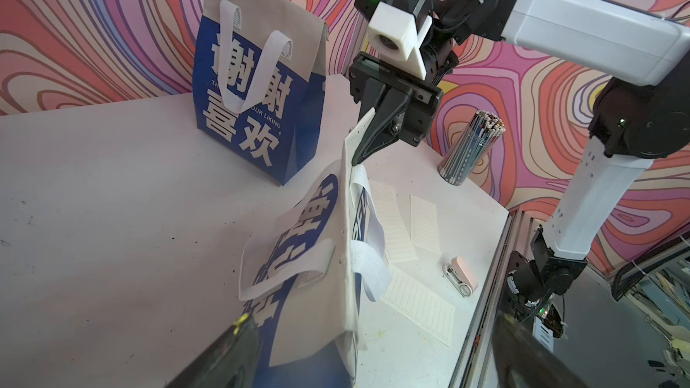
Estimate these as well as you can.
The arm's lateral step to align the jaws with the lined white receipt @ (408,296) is 6 centimeters to the right.
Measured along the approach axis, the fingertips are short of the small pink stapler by 31 centimeters.
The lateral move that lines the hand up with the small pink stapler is 16 centimeters to the right.
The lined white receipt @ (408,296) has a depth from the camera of 44 centimeters.
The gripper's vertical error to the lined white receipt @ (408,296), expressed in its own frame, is 27 centimeters down.
